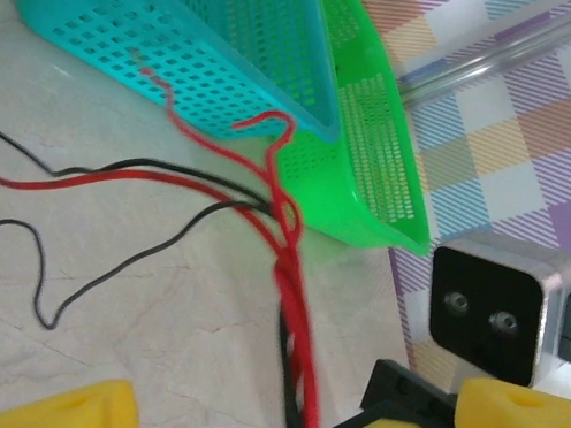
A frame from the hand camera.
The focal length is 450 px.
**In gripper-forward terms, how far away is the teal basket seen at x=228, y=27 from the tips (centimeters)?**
43.8 centimeters

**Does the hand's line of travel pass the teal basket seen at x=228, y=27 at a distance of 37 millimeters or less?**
nope

